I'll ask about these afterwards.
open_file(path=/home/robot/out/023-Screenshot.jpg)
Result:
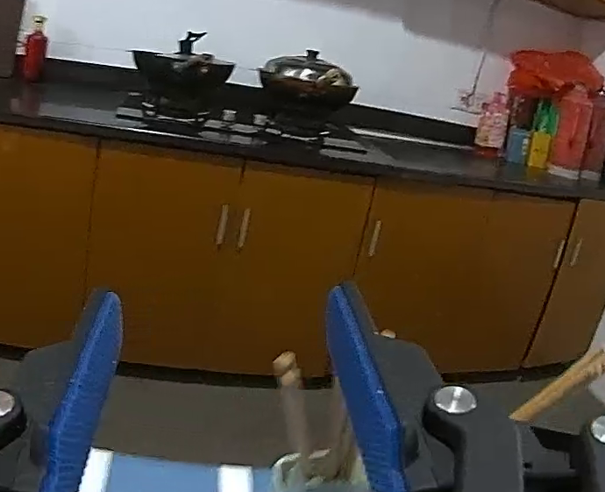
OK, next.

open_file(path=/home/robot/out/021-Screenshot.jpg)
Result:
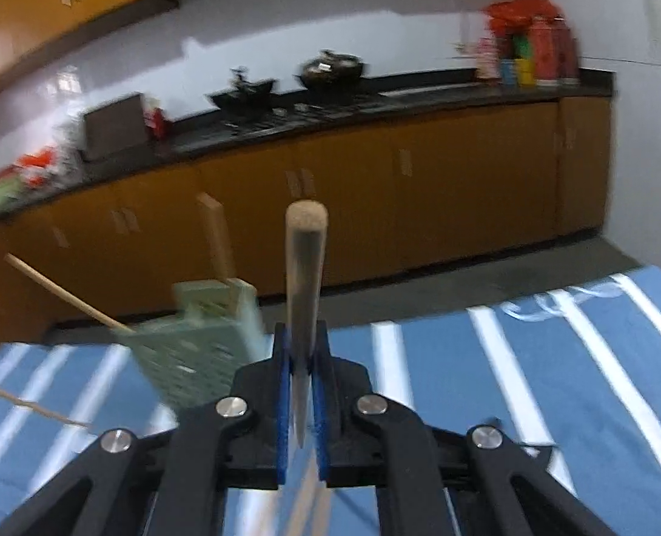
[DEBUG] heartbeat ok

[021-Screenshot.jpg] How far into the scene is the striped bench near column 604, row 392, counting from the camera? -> 1.0 feet.
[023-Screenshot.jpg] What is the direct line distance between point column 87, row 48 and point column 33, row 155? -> 2.1 feet.
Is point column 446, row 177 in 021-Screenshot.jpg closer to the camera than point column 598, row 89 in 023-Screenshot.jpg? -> Yes.
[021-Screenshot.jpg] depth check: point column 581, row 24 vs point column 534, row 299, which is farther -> Point column 581, row 24.
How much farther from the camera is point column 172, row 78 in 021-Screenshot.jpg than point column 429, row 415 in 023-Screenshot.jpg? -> 5.1 feet.
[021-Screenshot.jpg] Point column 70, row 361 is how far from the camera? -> 1.6 feet.
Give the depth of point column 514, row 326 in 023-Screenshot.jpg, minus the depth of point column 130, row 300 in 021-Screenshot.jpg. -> 0.8 feet.
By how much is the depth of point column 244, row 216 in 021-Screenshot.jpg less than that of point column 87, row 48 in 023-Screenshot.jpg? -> 0.7 feet.
